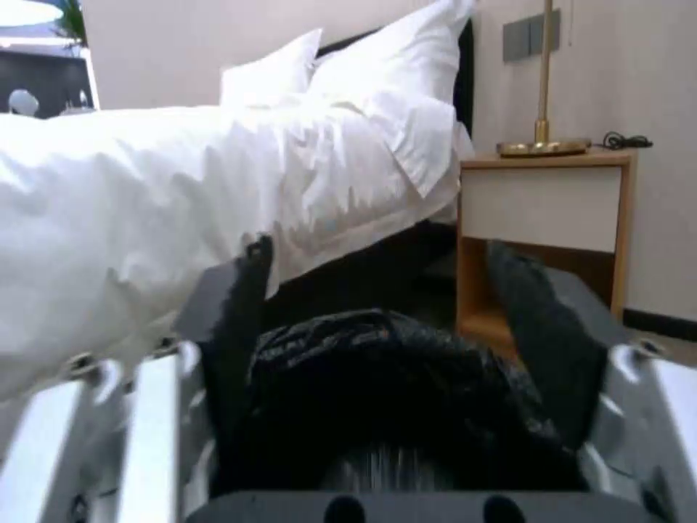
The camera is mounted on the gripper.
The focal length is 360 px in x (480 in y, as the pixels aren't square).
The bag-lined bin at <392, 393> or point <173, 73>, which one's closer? The bag-lined bin at <392, 393>
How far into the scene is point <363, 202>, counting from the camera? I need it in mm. 741 millimetres
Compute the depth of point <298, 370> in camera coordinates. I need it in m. 0.198 metres
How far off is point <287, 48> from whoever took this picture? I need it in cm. 170.1 centimetres
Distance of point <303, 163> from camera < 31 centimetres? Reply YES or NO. NO
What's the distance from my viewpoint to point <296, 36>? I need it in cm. 176.1 centimetres
